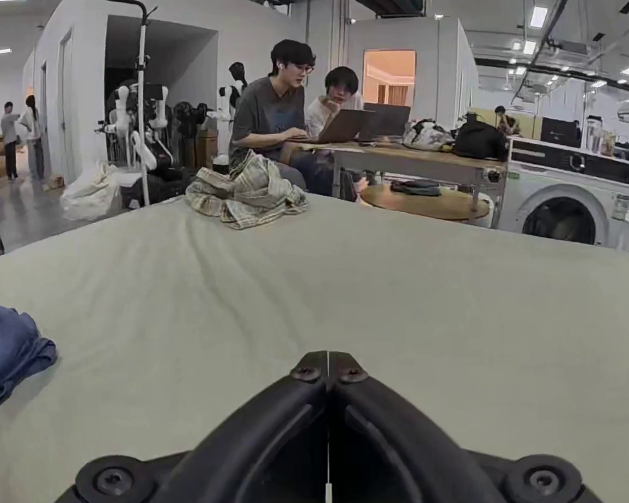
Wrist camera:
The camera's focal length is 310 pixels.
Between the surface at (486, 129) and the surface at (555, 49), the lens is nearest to the surface at (486, 129).
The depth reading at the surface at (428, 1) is 4.9 meters.
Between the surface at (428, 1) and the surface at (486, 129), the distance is 6.4 meters.
